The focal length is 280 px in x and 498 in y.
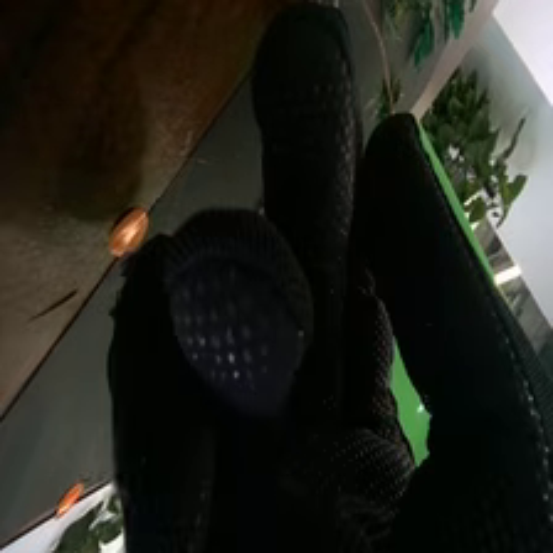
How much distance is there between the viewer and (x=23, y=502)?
140mm
